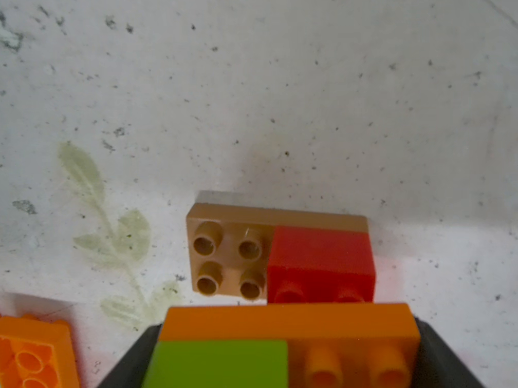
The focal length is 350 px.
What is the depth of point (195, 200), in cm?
13.0
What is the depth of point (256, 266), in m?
0.123
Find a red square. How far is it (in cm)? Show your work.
Pixel: (320, 263)
Endpoints: (267, 264), (373, 264)
Apparent size = 373 - 267 = 106 px
Physical size ≈ 3.1 cm
Distance from the camera = focal length × physical size / apparent size = 350 × 3.1 / 106 = 10.2 cm
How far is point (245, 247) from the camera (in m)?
0.121
